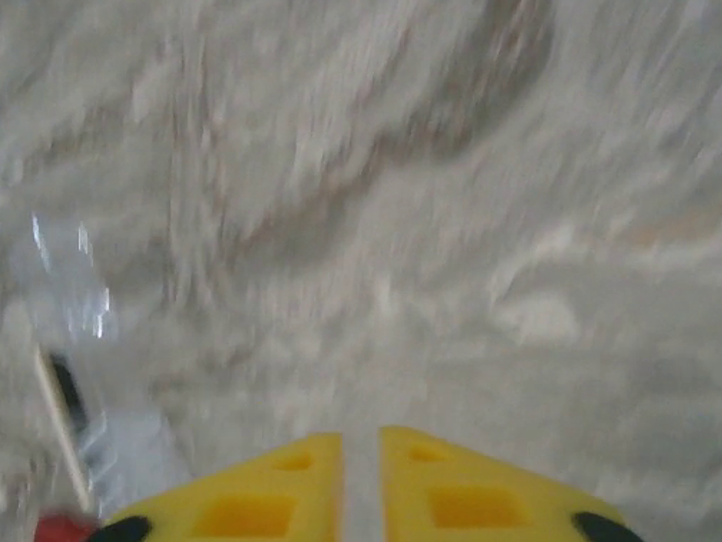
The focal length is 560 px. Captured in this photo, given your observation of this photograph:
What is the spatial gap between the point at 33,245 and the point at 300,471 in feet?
1.31

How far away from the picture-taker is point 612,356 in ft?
0.71

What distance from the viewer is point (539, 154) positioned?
0.796 ft

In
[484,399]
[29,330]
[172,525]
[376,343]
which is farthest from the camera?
[29,330]

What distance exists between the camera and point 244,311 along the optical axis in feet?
0.99

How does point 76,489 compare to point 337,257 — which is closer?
point 337,257

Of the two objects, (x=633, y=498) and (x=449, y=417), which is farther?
(x=449, y=417)

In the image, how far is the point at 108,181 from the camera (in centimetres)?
37.5

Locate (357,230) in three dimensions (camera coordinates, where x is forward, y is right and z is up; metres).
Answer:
(0.278, -0.002, 0.020)

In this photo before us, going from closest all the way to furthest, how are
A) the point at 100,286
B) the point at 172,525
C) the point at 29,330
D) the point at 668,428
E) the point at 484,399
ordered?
the point at 172,525, the point at 668,428, the point at 484,399, the point at 100,286, the point at 29,330

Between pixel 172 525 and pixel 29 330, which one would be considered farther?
pixel 29 330

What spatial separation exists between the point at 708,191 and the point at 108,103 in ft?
1.22

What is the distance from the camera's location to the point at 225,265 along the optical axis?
12.35 inches

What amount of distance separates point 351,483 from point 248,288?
4.46 inches

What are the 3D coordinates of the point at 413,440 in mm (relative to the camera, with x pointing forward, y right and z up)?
(86, 8, -26)

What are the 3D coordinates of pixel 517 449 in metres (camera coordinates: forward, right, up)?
(0.227, 0.063, -0.071)

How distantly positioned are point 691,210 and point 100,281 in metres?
0.33

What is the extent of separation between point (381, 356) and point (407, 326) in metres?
0.02

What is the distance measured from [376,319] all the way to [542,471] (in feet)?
0.31

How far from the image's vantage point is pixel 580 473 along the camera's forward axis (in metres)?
0.21

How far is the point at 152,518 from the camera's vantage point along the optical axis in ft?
0.22

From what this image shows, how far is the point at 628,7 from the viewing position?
9.26 inches

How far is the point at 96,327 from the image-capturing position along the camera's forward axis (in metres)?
0.35
